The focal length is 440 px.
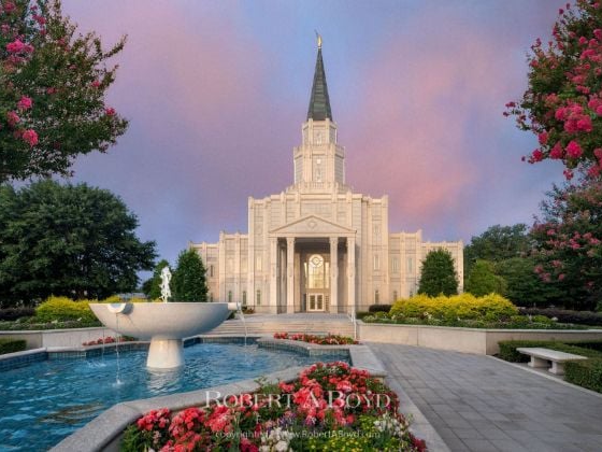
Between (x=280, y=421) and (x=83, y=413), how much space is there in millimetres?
3827

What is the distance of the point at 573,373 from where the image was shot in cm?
1058

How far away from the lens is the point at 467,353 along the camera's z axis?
52.6 feet

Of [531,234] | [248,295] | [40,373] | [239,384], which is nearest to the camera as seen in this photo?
[239,384]

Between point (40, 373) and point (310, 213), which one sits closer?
point (40, 373)

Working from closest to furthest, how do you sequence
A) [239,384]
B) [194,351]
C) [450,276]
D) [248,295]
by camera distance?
[239,384] → [194,351] → [450,276] → [248,295]

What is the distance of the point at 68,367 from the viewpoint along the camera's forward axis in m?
11.8

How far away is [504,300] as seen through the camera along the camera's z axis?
20.2 m

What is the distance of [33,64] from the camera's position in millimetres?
7940

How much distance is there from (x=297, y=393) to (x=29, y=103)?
5.72 metres

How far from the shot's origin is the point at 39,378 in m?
10.3

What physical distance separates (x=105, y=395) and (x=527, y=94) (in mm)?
9475

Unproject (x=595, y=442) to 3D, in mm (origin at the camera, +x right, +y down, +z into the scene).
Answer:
(4087, 3011, 6199)

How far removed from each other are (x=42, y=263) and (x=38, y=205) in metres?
4.61

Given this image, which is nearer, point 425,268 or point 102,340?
point 102,340

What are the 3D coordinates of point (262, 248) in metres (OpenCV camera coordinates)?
(-4.20, 2.42, 48.81)

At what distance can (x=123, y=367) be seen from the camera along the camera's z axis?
453 inches

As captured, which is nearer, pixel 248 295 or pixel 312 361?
pixel 312 361

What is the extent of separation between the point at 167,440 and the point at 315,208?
144 ft

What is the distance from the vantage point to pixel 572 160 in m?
6.05

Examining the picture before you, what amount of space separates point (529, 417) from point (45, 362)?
12.6m

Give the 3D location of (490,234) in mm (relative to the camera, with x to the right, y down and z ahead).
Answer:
(33084, 1401, 77595)

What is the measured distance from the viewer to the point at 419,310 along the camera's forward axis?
21738 millimetres
